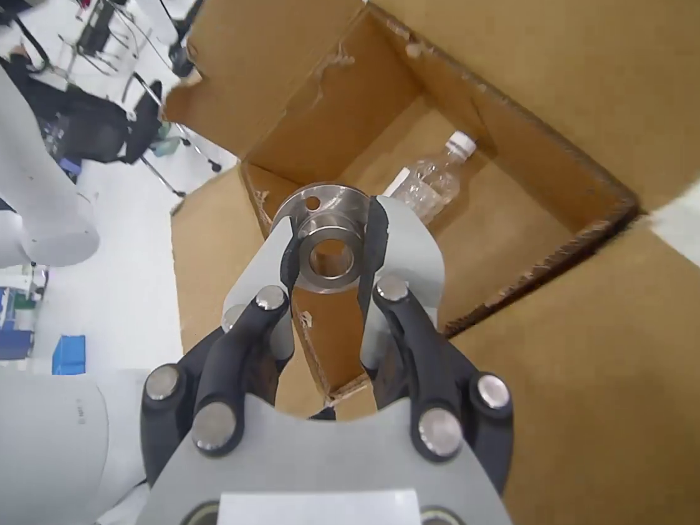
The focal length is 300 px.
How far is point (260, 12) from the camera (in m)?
0.28
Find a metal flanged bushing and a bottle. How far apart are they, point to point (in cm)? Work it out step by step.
Metal flanged bushing: pixel (327, 215), depth ≈ 12.8 cm
Bottle: pixel (427, 186), depth ≈ 36.1 cm
Gap in the image plane ≈ 12.7 cm
Depth gap = 36.1 - 12.8 = 23.3 cm
Total distance = √(gap in the image plane² + depth gap²) = √(12.7² + 23.3²) = 26.5 cm
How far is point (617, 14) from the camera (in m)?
0.11
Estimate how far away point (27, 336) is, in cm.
360.7
